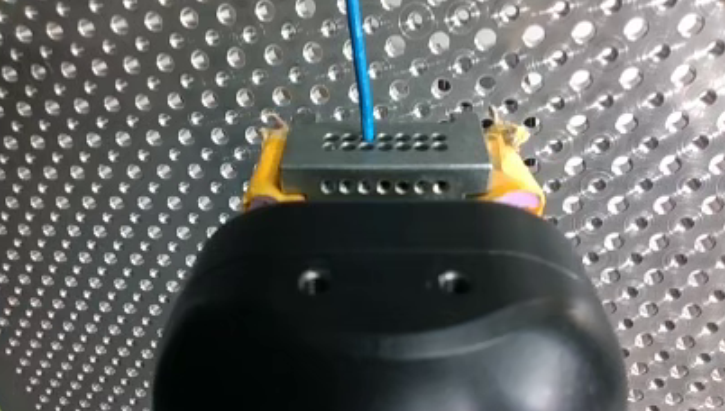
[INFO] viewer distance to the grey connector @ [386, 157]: 12.2 cm.
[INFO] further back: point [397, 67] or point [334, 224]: Point [397, 67].
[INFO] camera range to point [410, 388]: 6.7 cm.
